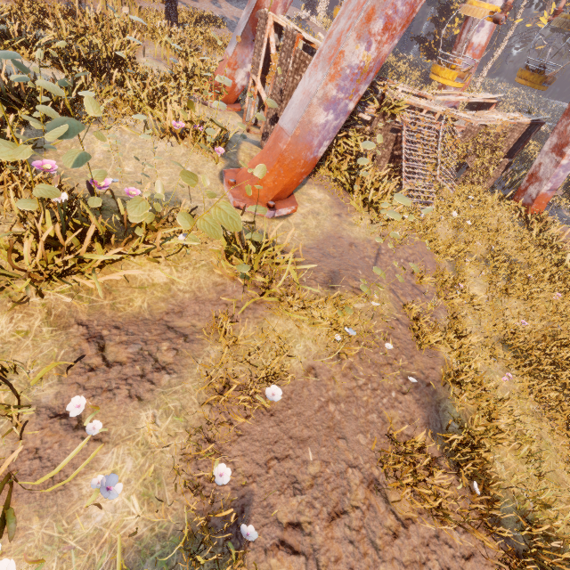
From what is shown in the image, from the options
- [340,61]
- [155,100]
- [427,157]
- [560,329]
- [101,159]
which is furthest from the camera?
[427,157]

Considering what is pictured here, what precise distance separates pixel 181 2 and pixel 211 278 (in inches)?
1084

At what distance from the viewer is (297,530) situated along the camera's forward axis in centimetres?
381

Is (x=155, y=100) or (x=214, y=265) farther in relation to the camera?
(x=155, y=100)

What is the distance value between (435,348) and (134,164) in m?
10.1

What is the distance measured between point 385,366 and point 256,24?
1443 cm

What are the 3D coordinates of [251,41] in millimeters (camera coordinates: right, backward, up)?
(-1452, -12391, 10590)

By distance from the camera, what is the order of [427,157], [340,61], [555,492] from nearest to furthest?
[555,492], [340,61], [427,157]

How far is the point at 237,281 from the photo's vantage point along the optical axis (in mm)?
6426

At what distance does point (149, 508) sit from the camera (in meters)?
3.37

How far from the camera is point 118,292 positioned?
18.4 ft

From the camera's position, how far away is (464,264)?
11.0 metres

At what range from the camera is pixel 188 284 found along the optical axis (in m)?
6.29

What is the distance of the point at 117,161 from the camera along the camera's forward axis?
8656 millimetres

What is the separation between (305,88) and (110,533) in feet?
31.8

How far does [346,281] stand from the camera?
734 cm

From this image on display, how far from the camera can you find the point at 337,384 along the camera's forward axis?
210 inches

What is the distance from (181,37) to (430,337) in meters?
21.3

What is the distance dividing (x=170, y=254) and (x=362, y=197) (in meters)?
6.95

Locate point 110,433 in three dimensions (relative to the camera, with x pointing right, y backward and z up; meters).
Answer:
(-2.24, -3.67, -1.91)

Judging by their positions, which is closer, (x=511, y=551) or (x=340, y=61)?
(x=511, y=551)

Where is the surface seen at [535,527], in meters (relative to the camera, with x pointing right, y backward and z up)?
(3.92, -4.46, -3.80)

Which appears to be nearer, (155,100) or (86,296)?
(86,296)
